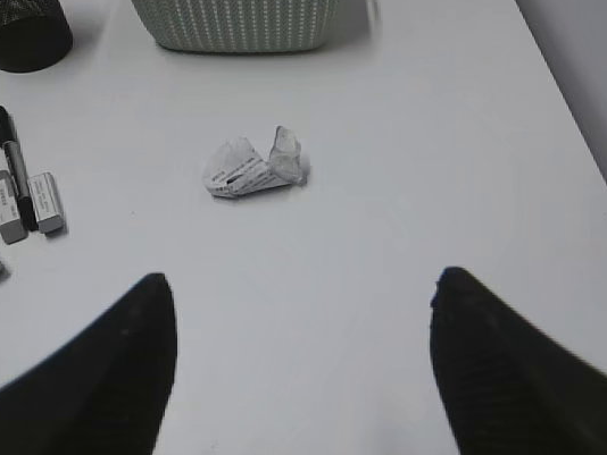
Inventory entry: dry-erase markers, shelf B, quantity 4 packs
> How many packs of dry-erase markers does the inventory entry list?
The entry lists 4 packs of dry-erase markers.
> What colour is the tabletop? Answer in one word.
White
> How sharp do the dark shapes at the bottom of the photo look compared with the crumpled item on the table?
The dark shapes at the bottom look blurry, while the crumpled item is fairly sharp.
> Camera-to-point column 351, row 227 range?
Maybe 406 mm.
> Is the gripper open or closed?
It is open.
